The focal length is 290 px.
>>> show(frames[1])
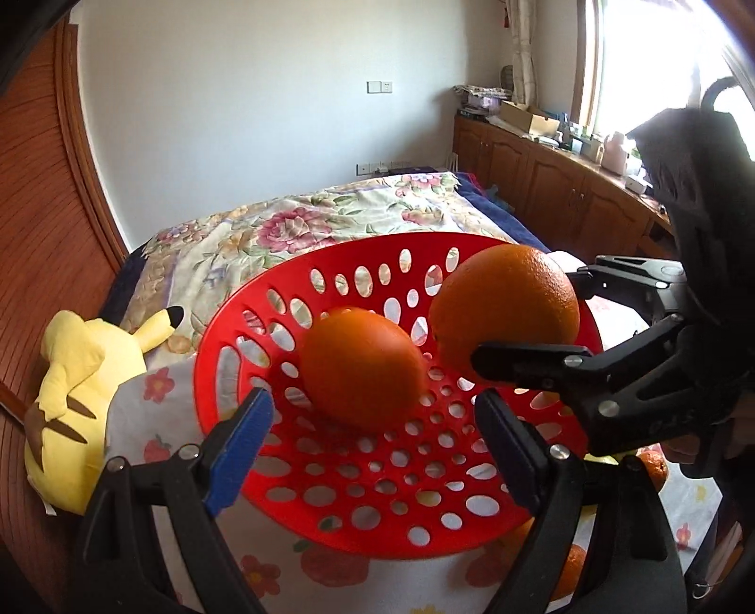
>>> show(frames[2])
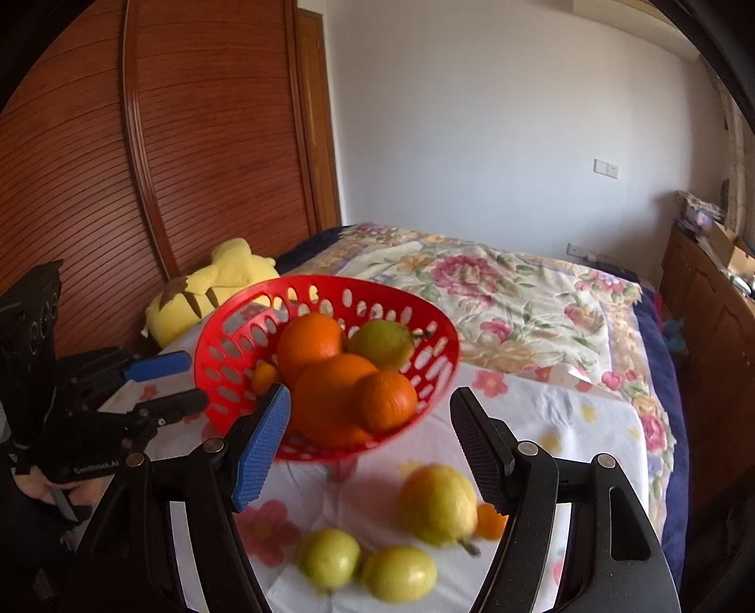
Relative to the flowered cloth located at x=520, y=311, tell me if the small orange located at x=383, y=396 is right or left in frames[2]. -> left
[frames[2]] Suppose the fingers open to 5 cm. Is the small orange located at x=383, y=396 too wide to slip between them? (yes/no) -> No.
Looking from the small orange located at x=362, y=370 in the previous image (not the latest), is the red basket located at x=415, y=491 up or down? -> down
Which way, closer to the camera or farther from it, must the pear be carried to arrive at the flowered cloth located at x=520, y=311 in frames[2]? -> farther
